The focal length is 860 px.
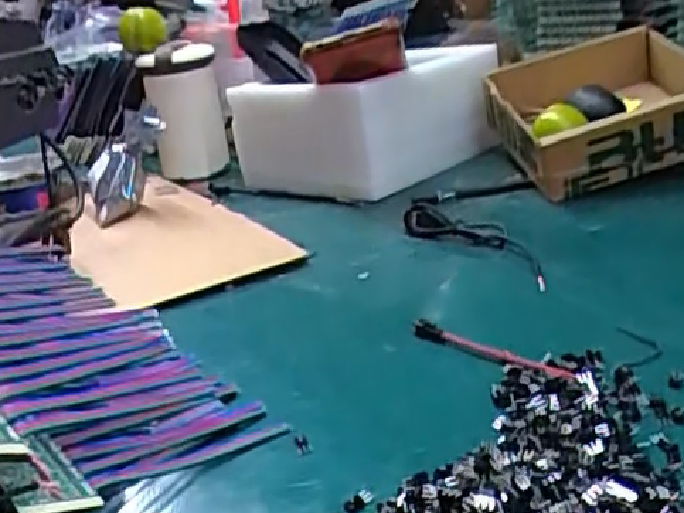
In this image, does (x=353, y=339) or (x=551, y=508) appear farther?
(x=353, y=339)

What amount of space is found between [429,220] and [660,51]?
0.957 ft

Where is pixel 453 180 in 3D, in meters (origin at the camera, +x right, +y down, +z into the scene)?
(0.094, -0.063, 0.718)

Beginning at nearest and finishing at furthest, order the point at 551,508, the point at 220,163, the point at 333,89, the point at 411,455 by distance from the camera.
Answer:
the point at 551,508 < the point at 411,455 < the point at 333,89 < the point at 220,163

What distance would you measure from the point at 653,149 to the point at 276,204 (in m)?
0.303

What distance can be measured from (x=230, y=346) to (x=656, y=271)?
25.7cm

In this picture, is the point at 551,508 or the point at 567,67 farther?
the point at 567,67

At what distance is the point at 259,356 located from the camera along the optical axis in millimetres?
467

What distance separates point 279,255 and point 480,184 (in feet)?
0.646

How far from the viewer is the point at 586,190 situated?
64.4cm

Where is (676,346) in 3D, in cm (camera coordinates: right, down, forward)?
(16.6, 4.5, 42.6)

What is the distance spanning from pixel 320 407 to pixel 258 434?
36mm

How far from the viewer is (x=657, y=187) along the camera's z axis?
638 millimetres

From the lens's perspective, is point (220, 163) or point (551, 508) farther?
point (220, 163)

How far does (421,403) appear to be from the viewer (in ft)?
1.334

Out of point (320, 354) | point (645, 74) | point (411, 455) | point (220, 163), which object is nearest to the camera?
point (411, 455)

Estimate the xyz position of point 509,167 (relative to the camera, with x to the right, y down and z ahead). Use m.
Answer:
(0.140, -0.074, 0.716)

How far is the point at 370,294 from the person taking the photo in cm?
54.5

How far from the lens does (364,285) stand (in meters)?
0.553

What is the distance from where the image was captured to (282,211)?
2.332 feet

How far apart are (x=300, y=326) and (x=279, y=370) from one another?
44mm

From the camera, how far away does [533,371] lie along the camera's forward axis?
41.6 cm

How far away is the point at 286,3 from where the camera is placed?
103.70 inches
